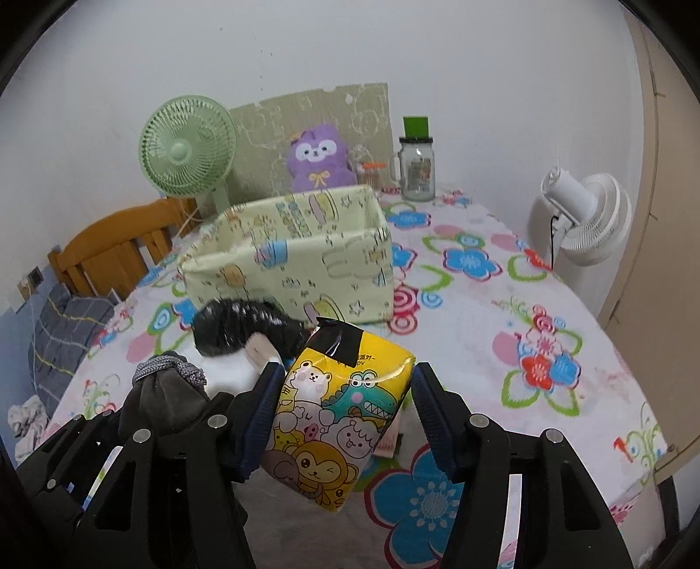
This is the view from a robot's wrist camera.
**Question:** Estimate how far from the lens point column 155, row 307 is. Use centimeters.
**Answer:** About 34.5 cm.

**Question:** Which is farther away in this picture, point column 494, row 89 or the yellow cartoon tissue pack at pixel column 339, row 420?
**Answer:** Farther: point column 494, row 89

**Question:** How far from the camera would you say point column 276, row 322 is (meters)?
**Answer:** The depth is 0.225 m.

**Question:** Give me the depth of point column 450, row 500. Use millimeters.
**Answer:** It's 127 mm away.

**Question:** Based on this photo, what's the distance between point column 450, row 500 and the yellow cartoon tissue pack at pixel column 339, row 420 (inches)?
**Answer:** My estimate is 4.4 in.

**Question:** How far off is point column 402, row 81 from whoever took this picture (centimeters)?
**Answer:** Around 48.5 cm.

